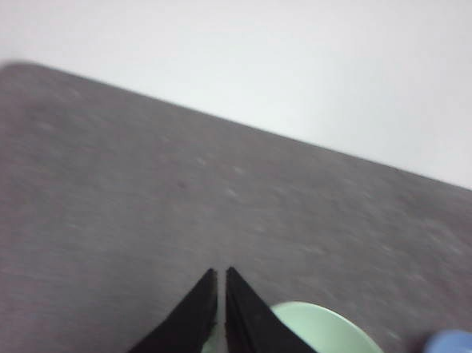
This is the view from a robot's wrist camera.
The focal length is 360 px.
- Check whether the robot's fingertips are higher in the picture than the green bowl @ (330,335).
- Yes.
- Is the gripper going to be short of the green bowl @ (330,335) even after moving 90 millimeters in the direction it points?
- Yes
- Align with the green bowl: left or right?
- Right, I think.
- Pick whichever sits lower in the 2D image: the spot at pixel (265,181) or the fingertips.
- In the 2D image, the fingertips appear lower than the spot at pixel (265,181).
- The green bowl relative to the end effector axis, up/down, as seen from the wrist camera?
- Shift 180 millimeters down to line up.
